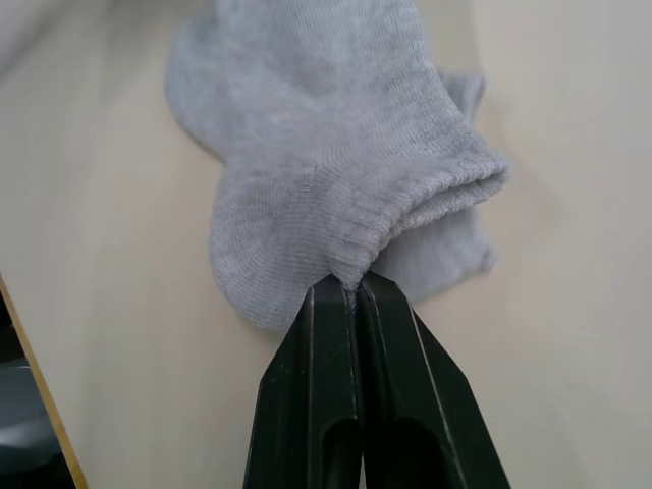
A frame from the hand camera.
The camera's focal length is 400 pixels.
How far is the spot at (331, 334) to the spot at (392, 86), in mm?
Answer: ~82 millimetres
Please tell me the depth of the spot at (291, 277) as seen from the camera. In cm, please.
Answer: ~10.6 centimetres
